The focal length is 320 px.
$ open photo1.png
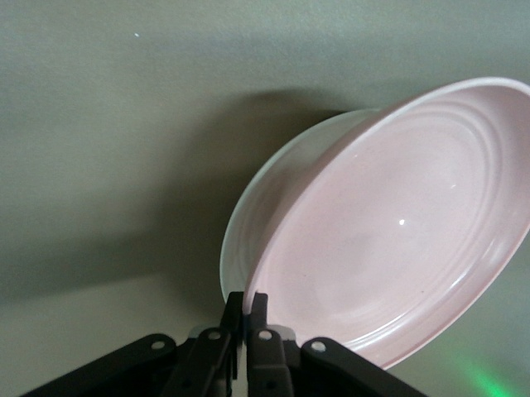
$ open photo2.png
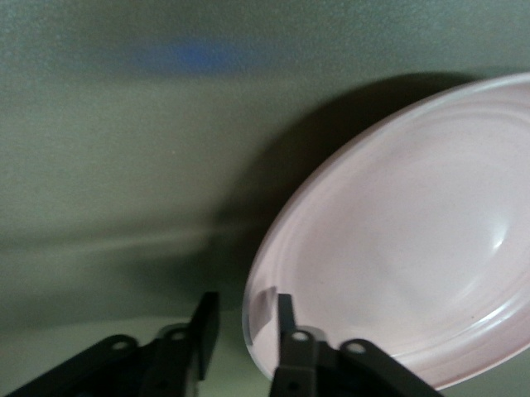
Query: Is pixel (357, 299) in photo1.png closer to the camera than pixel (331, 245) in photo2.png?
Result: nope
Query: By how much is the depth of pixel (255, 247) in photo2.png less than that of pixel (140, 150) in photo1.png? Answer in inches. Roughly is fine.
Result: 1
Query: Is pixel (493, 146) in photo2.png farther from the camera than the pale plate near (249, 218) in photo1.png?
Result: nope
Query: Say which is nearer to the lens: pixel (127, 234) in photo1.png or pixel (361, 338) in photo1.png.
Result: pixel (127, 234) in photo1.png
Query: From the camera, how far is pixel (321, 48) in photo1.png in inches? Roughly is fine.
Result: 7
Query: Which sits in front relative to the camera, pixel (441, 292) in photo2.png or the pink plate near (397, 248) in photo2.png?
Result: pink plate near (397, 248) in photo2.png
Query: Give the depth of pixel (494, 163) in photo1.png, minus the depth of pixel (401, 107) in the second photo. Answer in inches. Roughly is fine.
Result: 2
